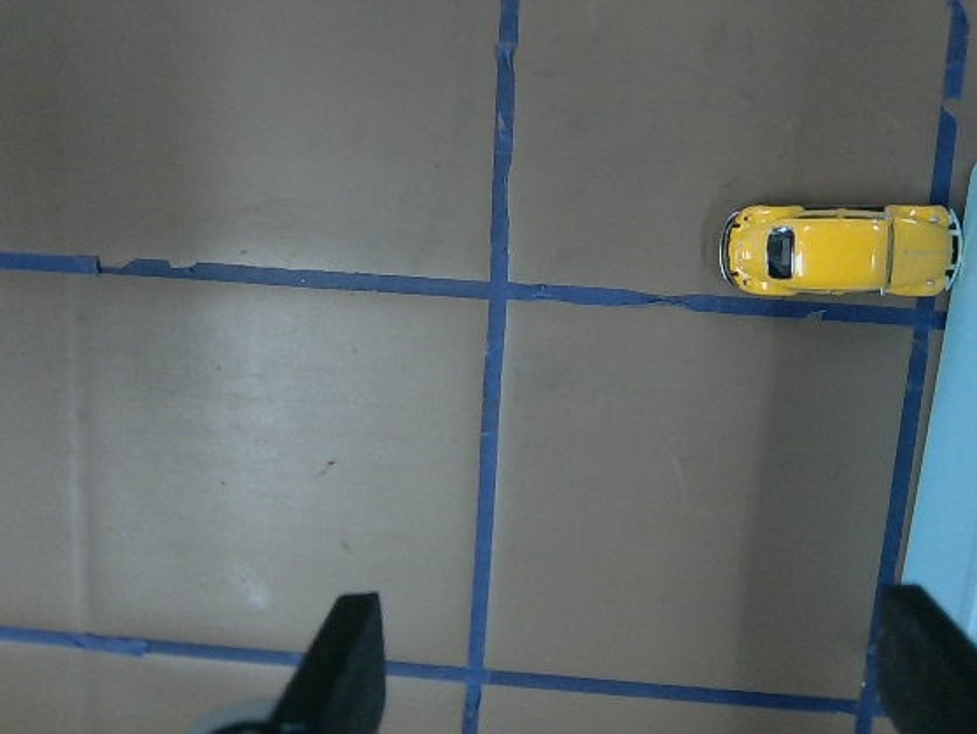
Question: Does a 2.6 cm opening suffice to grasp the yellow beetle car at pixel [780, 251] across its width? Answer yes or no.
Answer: no

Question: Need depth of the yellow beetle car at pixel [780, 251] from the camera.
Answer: Close to 0.421 m.

